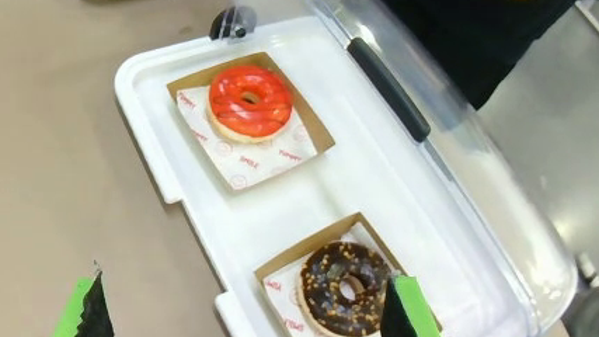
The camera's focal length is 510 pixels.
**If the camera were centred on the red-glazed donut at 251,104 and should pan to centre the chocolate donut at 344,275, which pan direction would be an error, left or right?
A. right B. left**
B. left

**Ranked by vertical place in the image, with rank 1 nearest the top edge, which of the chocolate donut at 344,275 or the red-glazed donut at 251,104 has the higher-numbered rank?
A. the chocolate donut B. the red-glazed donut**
A. the chocolate donut

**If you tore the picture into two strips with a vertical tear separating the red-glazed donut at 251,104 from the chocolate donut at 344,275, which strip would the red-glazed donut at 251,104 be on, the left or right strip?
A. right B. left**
B. left

